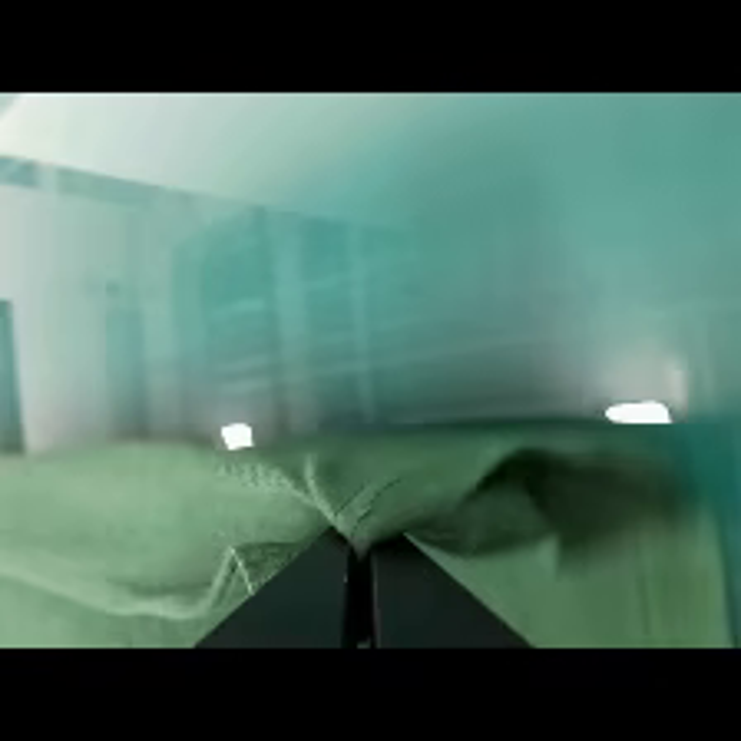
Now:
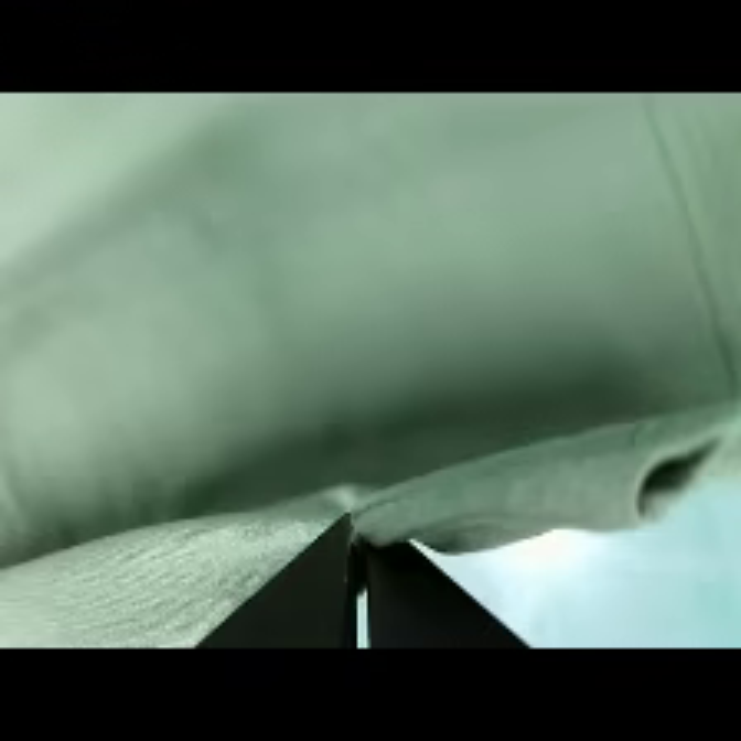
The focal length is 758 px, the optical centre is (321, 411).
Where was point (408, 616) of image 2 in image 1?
on the gripper
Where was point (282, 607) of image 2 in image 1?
on the gripper
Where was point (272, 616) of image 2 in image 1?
on the gripper
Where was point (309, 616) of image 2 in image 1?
on the gripper
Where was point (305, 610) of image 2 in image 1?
on the gripper
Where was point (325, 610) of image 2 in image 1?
on the gripper
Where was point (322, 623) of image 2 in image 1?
on the gripper
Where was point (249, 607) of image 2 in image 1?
on the gripper
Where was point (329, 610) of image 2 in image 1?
on the gripper
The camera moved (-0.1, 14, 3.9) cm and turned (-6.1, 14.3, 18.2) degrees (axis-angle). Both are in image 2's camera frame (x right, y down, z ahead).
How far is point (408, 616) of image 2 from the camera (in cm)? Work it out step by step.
In image 1: it moves with the camera, so can't triangulate
Depth ≈ 11.4 cm
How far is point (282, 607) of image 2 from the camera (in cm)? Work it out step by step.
In image 1: it moves with the camera, so can't triangulate
Depth ≈ 11.8 cm
